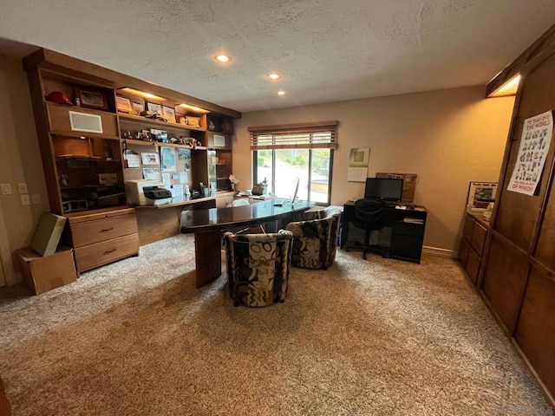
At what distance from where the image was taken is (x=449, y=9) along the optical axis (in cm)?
162

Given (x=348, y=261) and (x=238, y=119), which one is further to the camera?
(x=238, y=119)

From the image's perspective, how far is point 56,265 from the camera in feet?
8.46

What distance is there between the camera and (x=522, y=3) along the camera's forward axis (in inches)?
60.4

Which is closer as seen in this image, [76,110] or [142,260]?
[76,110]

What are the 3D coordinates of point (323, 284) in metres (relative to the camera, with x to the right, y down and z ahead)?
(0.53, 0.89, 2.70)

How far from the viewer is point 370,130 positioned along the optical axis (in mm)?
3863

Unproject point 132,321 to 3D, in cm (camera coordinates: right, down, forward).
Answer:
(-129, 101, 206)

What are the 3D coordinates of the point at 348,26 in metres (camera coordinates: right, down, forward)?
(0.56, -1.44, 1.84)

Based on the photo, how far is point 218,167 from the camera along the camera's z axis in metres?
5.11

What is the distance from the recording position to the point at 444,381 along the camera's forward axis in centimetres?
153

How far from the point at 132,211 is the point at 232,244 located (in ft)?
6.80

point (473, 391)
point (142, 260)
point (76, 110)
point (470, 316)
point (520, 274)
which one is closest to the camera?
point (473, 391)

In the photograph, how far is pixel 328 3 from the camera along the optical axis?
157cm

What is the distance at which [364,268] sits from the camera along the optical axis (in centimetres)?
315

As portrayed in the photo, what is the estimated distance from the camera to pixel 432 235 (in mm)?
3666

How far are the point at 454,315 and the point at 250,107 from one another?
4.43 m

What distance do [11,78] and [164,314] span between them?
2970 millimetres

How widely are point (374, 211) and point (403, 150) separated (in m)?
1.19

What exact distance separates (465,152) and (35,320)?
5312 millimetres

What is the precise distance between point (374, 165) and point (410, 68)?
155 centimetres

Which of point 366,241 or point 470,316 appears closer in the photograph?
point 470,316

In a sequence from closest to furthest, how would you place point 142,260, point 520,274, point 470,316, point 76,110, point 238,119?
point 520,274
point 470,316
point 76,110
point 142,260
point 238,119
